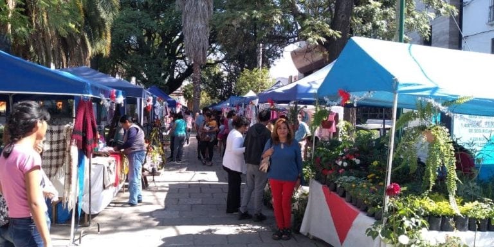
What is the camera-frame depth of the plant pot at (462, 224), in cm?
379.3
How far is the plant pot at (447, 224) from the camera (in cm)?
375.6
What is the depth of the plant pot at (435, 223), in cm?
372.9
